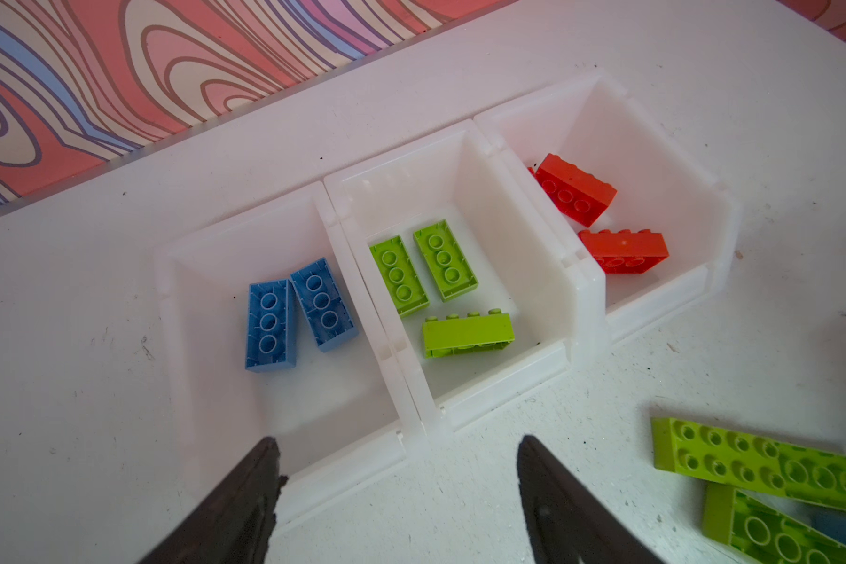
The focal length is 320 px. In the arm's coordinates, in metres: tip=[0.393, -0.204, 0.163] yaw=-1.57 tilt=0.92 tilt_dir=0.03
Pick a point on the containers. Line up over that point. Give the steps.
Containers: at (408, 166)
Going straight down, the gripper lands at: (401, 450)
Gap right in the picture ~ 0.008 m
Gap up in the picture ~ 0.178 m
Picture right, in the arm's axes = (cos(yaw), sin(yaw)) = (cos(-1.57), sin(-1.57)) = (0.001, -1.000)
Picture up, in the arm's axes = (-sin(yaw), cos(yaw)) = (1.000, 0.001)
Move = gap right * picture right + gap up * picture up = 0.008 * (0.001, -1.000) + 0.178 * (1.000, 0.001) = (0.178, -0.008) m
New position = tip + move = (0.393, -0.204) + (0.178, -0.008) = (0.571, -0.212) m
Distance to move = sqrt(0.178**2 + (-0.008)**2) = 0.178 m
Lined up to begin with (within 0.02 m)? 0.178 >= 0.02, so no
